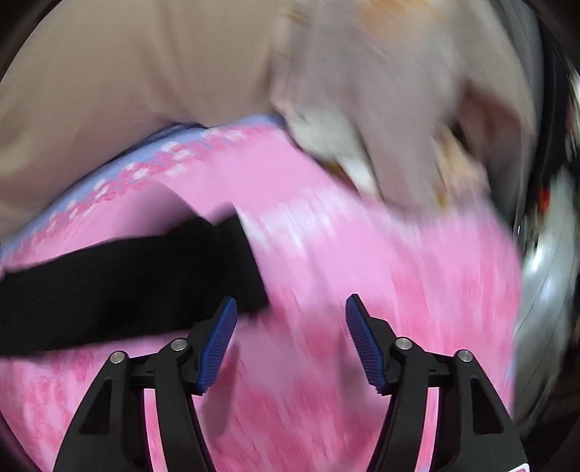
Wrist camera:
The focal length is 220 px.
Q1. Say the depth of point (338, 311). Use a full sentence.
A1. The picture puts point (338, 311) at a depth of 14.8 cm.

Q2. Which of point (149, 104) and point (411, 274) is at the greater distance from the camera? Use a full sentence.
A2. When point (149, 104) and point (411, 274) are compared by camera distance, the farther is point (149, 104).

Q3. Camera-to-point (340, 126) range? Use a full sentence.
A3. The estimated depth of point (340, 126) from the camera is 27.2 cm.

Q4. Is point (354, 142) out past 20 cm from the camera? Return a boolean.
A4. True

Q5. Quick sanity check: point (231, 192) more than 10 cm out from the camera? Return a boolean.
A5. True

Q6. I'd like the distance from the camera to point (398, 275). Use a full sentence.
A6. From where the picture was taken, point (398, 275) is about 16.7 cm away.

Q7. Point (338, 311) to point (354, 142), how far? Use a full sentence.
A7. The estimated distance from point (354, 142) to point (338, 311) is 22.6 cm.

